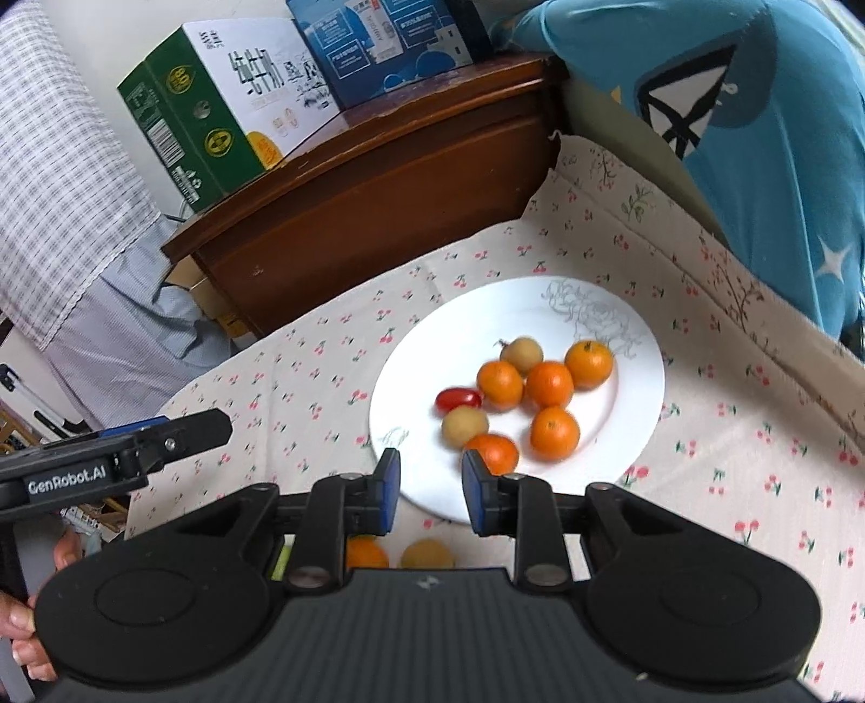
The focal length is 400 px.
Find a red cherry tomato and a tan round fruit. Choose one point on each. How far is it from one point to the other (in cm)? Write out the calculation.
Red cherry tomato: pixel (459, 399), depth ≈ 25.8 cm
Tan round fruit: pixel (465, 427), depth ≈ 23.8 cm
Gap in the image plane ≈ 1.5 cm
Depth gap = 25.8 − 23.8 = 2.0 cm
Distance = √(gap in the image plane² + depth gap²) = √(1.5² + 2.0²) = 2.5 cm
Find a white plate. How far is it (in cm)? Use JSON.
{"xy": [638, 373], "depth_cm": 22.8}
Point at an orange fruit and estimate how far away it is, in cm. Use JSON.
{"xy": [367, 555], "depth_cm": 20.5}
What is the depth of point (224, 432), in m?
0.18
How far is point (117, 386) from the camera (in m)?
0.57
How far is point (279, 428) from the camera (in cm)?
34.2
